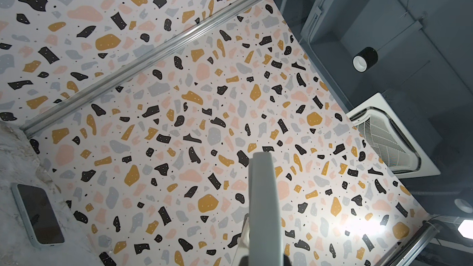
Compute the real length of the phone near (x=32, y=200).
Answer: Around 149 mm
